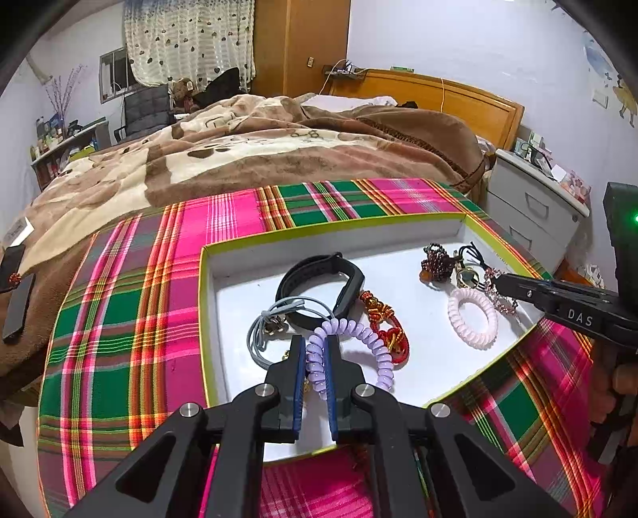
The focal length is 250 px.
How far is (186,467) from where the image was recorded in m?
0.043

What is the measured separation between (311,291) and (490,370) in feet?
0.509

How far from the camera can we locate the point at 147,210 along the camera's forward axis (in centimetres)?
39.0

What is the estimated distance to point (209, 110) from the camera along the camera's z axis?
3.175 ft

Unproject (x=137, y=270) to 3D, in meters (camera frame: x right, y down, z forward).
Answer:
(-0.174, -0.008, 0.193)

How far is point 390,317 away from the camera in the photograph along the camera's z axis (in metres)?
0.164

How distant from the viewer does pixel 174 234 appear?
23.6 cm

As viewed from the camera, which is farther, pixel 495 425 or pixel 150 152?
pixel 150 152

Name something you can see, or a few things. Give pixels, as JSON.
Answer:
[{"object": "lilac coil tie", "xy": [350, 346]}]

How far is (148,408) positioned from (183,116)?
2241mm

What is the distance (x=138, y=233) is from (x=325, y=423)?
284mm

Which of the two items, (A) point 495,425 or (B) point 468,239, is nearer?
(A) point 495,425

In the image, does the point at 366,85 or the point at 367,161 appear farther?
the point at 366,85

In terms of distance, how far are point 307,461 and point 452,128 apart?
95.8 cm

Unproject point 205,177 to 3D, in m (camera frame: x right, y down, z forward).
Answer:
(-0.252, -0.229, 0.481)

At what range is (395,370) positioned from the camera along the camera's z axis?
143 mm

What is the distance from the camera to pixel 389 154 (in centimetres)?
69.7

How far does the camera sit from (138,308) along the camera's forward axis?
0.163m
